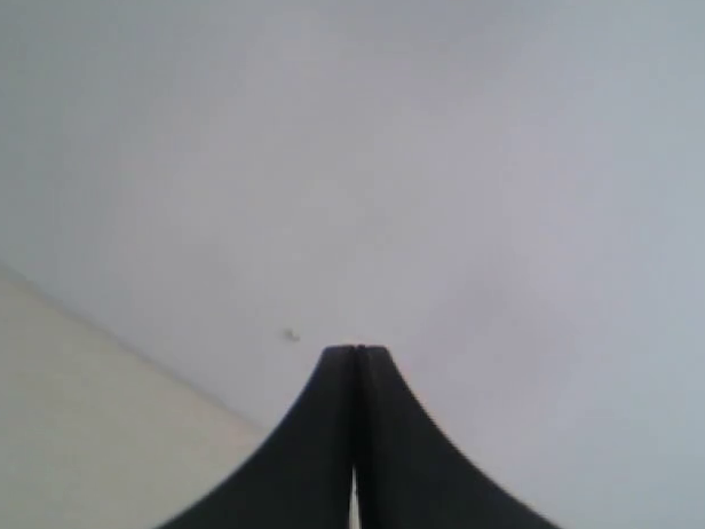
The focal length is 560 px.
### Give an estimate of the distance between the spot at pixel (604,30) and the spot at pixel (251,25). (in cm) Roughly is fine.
26 cm

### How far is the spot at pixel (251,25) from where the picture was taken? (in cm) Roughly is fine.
40 cm

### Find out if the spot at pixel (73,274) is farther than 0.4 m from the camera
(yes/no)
yes

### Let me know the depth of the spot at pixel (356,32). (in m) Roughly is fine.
0.41 m

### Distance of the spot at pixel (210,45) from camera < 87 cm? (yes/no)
yes

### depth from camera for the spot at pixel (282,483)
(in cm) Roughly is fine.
7 cm

